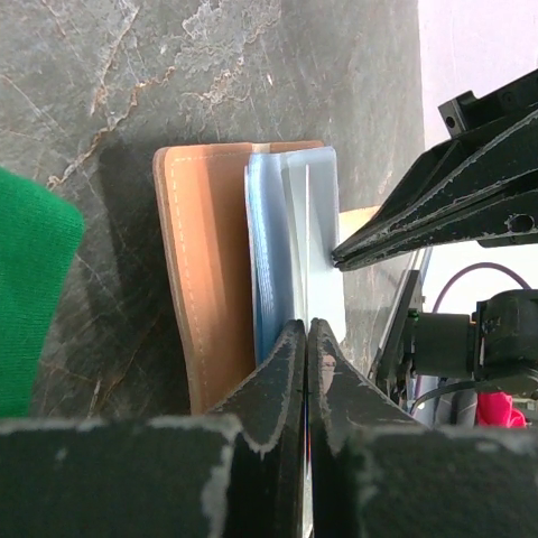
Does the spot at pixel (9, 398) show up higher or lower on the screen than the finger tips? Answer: lower
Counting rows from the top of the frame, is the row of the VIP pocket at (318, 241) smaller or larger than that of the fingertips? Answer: smaller
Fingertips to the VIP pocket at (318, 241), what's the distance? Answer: 7.3 centimeters
